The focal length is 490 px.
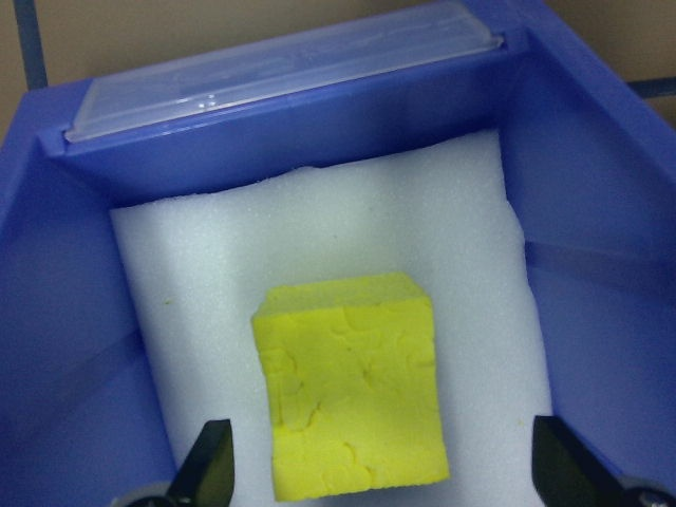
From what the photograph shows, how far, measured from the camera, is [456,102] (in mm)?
191

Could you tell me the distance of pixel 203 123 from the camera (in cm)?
17.4

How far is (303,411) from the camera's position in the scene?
6.38 inches

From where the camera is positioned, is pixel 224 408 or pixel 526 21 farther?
pixel 224 408

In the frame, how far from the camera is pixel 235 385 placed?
21.2cm

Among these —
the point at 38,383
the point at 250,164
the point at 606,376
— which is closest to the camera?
the point at 38,383

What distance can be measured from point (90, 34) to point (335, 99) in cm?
13.9

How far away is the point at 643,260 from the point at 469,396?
0.104 meters

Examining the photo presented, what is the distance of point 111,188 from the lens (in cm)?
19.9

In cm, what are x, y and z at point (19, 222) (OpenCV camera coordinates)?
(-10.0, -1.0, 15.2)

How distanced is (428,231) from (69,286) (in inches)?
5.52

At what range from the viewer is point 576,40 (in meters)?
0.162

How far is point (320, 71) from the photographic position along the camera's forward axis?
17.7cm

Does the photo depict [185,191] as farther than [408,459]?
Yes

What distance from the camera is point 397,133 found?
203mm

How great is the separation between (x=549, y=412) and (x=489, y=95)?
14.0 cm

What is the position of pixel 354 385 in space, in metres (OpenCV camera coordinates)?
(0.004, 0.043, 0.162)

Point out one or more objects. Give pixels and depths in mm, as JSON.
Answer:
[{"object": "white foam sheet", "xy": [317, 232], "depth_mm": 211}]
